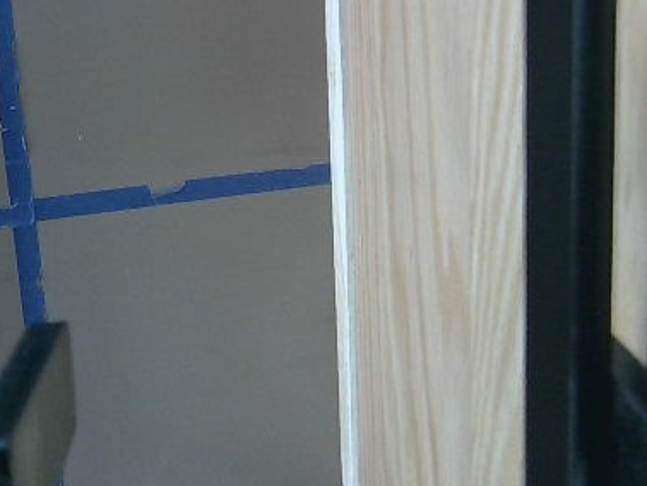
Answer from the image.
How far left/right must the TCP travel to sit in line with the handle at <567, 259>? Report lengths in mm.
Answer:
right 38 millimetres
